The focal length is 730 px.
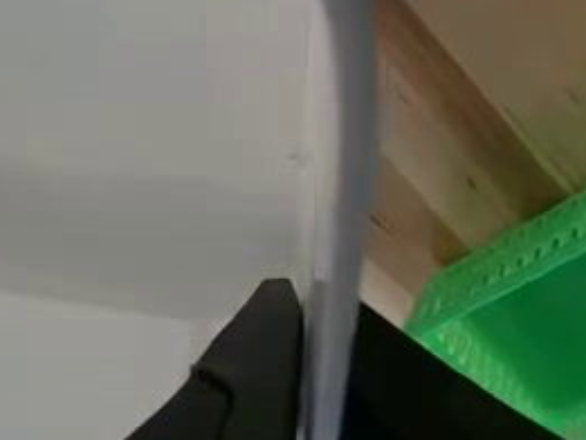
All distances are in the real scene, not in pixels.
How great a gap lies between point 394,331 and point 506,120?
0.684 ft

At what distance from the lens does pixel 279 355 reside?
8.0 centimetres

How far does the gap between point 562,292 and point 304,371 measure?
24.7 cm

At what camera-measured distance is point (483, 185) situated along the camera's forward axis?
0.962 feet

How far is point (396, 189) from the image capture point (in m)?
0.303

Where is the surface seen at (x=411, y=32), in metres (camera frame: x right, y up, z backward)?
(0.044, 0.070, -0.270)

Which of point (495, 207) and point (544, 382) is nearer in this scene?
point (495, 207)

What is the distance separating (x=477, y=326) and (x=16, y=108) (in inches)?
9.26

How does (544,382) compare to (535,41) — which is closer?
(535,41)

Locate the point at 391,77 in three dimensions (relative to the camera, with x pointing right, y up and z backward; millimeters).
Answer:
(37, 55, -280)

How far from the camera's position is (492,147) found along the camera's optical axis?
0.934 ft

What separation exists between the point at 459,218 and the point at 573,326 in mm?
68

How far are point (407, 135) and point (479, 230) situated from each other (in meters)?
0.050

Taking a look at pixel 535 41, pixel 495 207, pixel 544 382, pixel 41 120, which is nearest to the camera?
pixel 41 120

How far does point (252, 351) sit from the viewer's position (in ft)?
0.265

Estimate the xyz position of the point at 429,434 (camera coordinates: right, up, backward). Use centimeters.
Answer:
(1.2, -1.9, -6.5)

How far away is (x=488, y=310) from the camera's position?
31.9 centimetres

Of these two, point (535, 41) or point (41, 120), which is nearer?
point (41, 120)

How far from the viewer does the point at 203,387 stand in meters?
0.072

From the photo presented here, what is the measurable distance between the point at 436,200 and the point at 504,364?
85mm

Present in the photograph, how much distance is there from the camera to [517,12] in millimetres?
258

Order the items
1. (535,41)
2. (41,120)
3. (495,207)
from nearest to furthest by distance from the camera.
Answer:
(41,120) < (535,41) < (495,207)

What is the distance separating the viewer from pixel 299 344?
84mm
